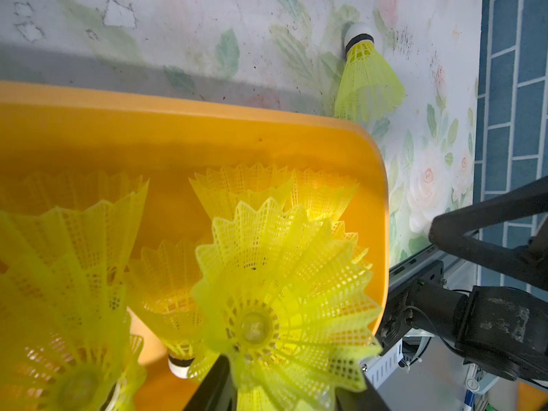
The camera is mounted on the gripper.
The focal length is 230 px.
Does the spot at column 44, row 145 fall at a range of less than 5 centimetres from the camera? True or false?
false
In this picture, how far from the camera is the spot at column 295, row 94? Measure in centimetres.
The camera is 21.0 centimetres from the spot at column 295, row 94.
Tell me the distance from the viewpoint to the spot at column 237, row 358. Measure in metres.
I'd estimate 0.078 metres.
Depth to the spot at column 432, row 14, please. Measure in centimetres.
Somewhere near 33.4 centimetres.
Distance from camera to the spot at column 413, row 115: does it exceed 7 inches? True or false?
true
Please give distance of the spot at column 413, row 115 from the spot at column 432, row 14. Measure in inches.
~5.5 inches
